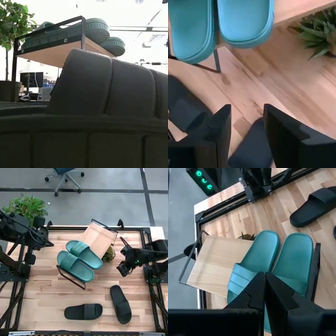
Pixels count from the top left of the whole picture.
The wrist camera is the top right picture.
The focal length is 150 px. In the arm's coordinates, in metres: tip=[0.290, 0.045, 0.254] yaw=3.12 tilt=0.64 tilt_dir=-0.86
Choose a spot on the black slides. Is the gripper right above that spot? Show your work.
Black slides: at (180, 109)
Where the gripper would land: (290, 103)
Error right in the image ≈ -0.268 m
Error up in the image ≈ -0.021 m
Image right, in the arm's axes = (cos(yaw), sin(yaw)) = (cos(3.12), sin(3.12)) = (-1.000, 0.022)
Image up, in the arm's axes = (-sin(yaw), cos(yaw)) = (-0.022, -1.000)
Move = error right × image right + error up × image up = -0.268 × (-1.000, 0.022) + (-0.021) × (-0.022, -1.000) = (0.268, 0.015) m
Target = tip + move = (0.290, 0.045) + (0.268, 0.015) = (0.558, 0.060) m
Length of the move = √(0.268² + 0.015²) = 0.268 m
Lined up (within 0.02 m)? 0.268 ≥ 0.02, so no
